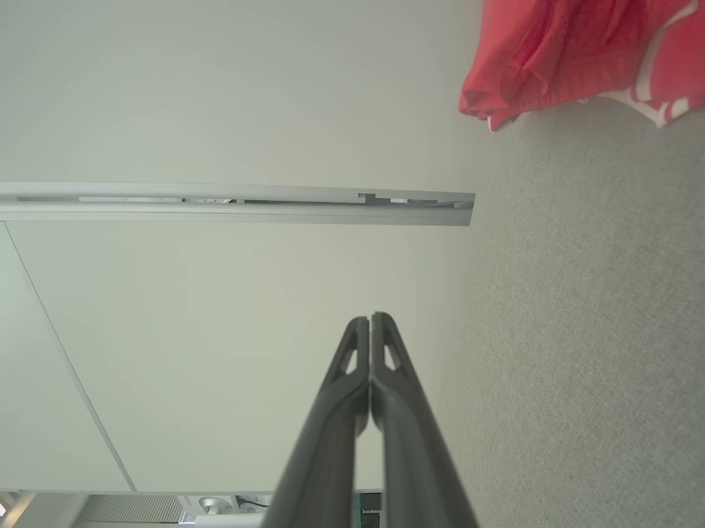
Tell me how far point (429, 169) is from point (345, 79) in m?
0.226

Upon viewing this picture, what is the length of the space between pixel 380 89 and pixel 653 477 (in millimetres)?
668

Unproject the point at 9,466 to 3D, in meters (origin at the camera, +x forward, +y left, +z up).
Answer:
(1.100, 1.091, -0.641)

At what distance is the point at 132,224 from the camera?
2.623 feet

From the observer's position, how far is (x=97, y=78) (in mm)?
687

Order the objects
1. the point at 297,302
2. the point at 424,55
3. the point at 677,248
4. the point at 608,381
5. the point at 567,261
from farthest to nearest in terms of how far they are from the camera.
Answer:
the point at 297,302 > the point at 424,55 > the point at 567,261 > the point at 608,381 > the point at 677,248

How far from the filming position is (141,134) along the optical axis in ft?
2.388

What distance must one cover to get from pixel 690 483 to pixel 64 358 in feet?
3.989

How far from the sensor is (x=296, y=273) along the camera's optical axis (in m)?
0.842

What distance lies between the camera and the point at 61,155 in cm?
74.8

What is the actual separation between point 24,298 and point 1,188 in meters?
0.264

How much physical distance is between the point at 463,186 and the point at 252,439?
36.73 inches

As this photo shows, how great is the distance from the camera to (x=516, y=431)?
0.953 feet

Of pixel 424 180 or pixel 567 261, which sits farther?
pixel 424 180

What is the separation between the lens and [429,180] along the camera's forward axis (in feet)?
2.430

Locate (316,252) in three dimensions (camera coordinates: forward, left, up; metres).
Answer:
(0.818, 0.081, 0.025)

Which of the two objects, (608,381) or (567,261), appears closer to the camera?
(608,381)

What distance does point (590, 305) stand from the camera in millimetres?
212

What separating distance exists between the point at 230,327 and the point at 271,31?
2.072 ft

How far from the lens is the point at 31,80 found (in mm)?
691

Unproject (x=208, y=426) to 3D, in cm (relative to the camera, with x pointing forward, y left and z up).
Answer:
(105.2, 42.6, -48.1)

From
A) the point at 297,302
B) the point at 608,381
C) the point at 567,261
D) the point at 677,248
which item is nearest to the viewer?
the point at 677,248

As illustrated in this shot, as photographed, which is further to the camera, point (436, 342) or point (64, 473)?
point (64, 473)
